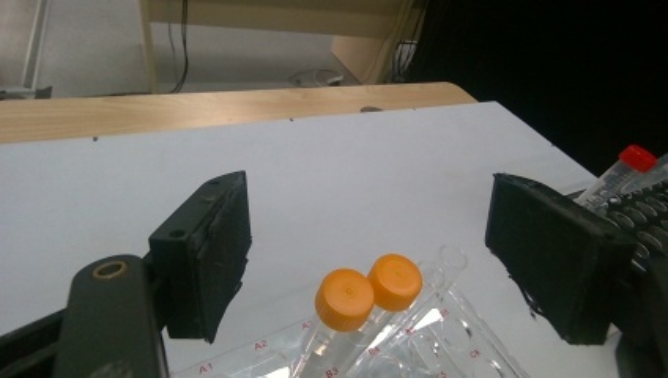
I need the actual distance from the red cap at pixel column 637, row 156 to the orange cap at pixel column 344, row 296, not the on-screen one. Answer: 0.268 meters
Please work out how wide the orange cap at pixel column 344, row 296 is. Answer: 0.021 meters
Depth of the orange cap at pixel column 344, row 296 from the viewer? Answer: 0.124 meters
